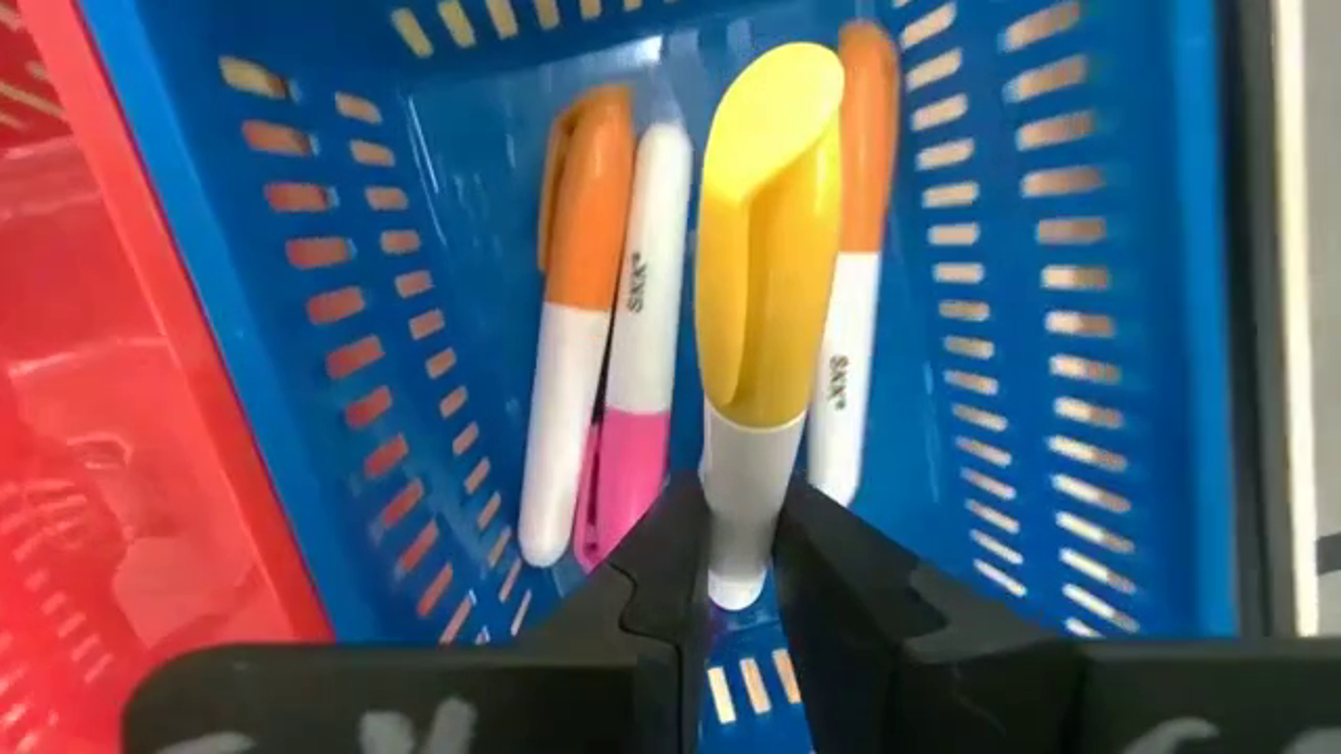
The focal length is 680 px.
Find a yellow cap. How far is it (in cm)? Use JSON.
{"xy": [770, 206], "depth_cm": 6.0}
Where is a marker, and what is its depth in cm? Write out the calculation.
Pixel: (589, 164)
Endpoints: (537, 564), (599, 88)
Apparent span = sqrt((599 - 537)**2 + (564 - 88)**2) = 480 px
True span ~ 8.7 cm
Distance from the camera = focal length * true span / apparent span = 680 * 8.7 / 480 = 12.3 cm
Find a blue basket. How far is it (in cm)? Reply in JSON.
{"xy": [1050, 438], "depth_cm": 11.4}
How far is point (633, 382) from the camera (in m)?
0.121
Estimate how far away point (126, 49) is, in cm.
6.5
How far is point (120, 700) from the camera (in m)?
0.138
